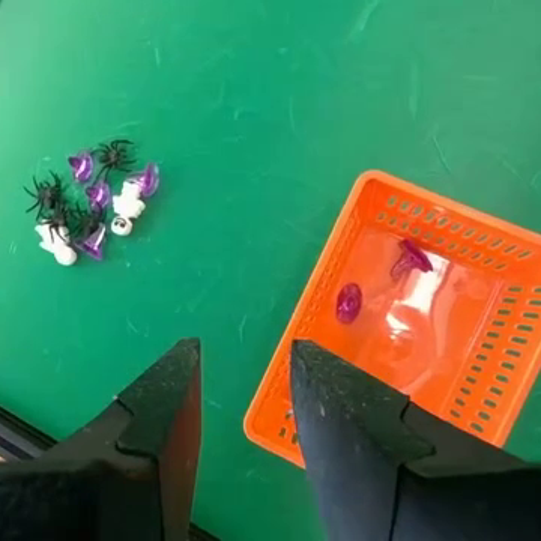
Determine the axial distance between the fingertips and the orange tray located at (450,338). [millimeters] Roughly is fine. Tell me briefly.
Answer: Close to 159 mm.
Determine the axial distance between the fingertips and the black spider located at (113,152). [millimeters] Roughly is fine. Tell me briefly.
Answer: Close to 249 mm.
Determine the axial distance between the fingertips and the small purple trinket located at (350,293). [millimeters] Roughly is fine. Tell me briefly.
Answer: Close to 176 mm.
am I lined up on the small purple trinket located at (350,293) to within 40 mm
True or false?
Answer: false
What move in the plane perpendicular to the gripper's axis makes the tool tip face the black spider located at (113,152) head-on in millimeters? Roughly is fine. Reply in plain English.
Answer: 73 mm to the left and 20 mm up to line up with the black spider located at (113,152).
